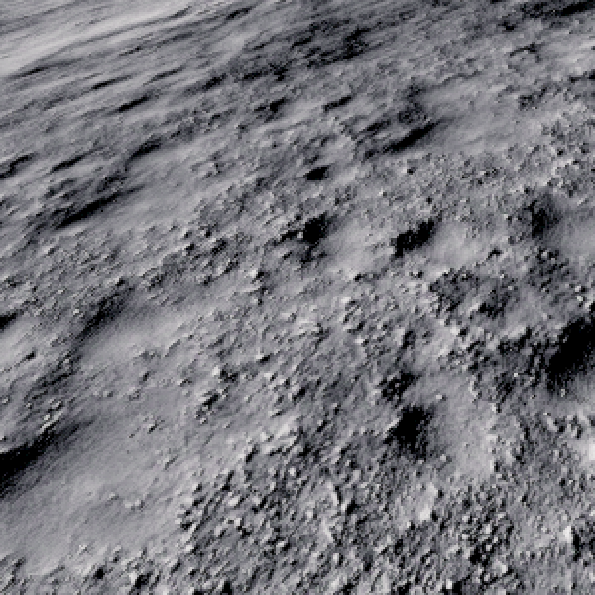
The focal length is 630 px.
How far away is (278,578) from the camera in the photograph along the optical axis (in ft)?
11.5

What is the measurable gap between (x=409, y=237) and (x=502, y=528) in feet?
10.0

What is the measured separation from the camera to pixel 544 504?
11.7 feet

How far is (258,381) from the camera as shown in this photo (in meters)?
4.73

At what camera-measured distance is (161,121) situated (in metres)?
10.1

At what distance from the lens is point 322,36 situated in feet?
41.7

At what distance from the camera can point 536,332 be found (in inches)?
182

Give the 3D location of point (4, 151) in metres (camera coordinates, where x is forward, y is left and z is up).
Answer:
(10.28, 4.82, 2.43)

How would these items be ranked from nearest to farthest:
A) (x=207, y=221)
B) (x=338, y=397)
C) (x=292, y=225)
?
(x=338, y=397) < (x=292, y=225) < (x=207, y=221)

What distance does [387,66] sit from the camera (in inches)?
407

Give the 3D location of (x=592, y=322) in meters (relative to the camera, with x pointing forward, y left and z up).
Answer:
(4.60, -2.12, -0.16)

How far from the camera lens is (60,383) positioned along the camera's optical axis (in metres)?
5.14

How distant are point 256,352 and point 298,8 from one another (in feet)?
42.7

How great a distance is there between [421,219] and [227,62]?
7.82m

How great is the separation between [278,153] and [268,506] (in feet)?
17.4

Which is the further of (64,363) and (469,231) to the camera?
(469,231)

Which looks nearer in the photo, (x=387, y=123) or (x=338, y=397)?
(x=338, y=397)

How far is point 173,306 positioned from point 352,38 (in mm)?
8564

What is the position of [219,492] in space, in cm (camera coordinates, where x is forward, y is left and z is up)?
(400, 48, -119)

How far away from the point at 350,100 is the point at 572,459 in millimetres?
6846

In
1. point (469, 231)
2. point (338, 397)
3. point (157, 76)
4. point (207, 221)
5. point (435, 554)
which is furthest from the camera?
point (157, 76)

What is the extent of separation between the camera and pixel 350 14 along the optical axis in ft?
45.7

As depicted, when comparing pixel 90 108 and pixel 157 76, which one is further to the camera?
pixel 157 76
